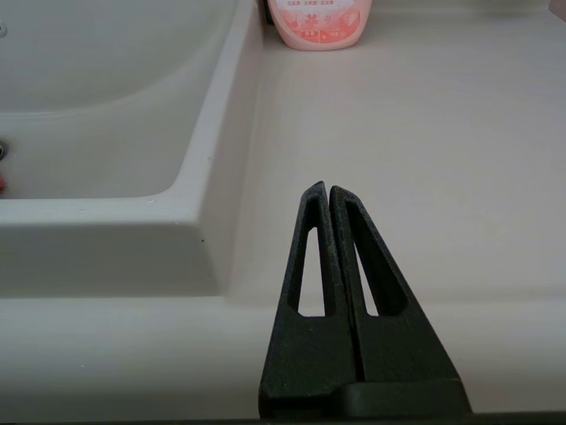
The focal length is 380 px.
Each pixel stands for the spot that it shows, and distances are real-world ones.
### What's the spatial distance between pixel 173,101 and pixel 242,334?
That's roughly 29.8 cm.

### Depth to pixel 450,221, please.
Roughly 23.3 cm from the viewpoint.

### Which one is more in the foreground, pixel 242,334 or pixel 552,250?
Pretty sure it's pixel 242,334.

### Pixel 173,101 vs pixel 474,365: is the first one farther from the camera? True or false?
True

